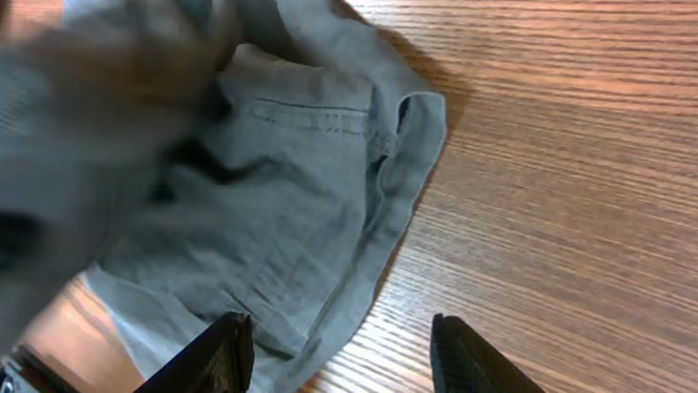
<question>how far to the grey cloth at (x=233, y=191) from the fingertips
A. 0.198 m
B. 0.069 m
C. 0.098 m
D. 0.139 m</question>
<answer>A</answer>
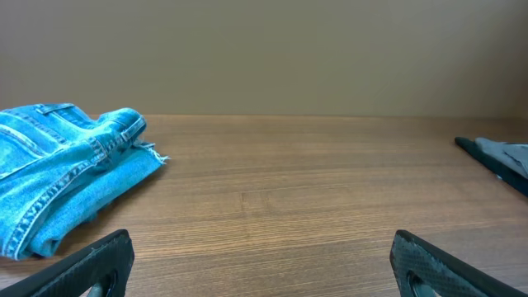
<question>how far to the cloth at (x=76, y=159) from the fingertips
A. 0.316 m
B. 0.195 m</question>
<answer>A</answer>
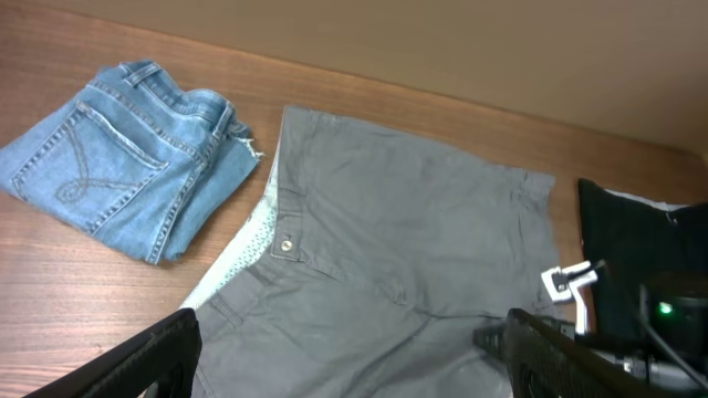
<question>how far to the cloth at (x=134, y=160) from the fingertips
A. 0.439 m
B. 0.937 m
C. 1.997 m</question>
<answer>A</answer>
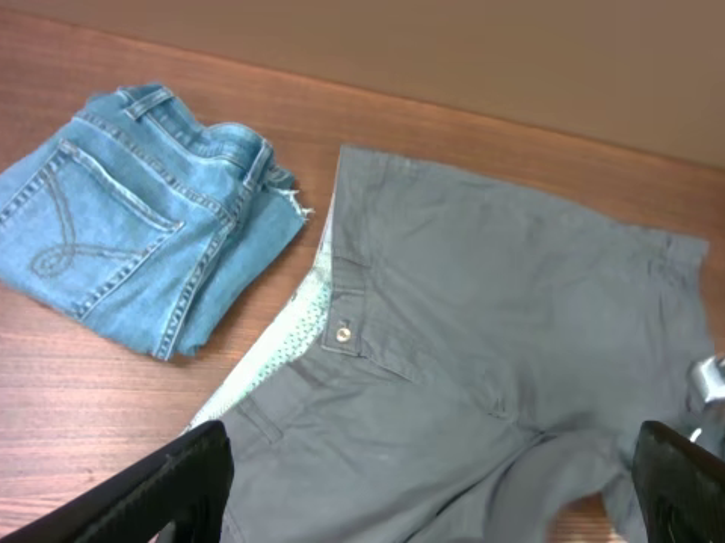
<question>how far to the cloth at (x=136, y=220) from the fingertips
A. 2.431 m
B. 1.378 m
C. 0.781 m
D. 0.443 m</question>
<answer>D</answer>
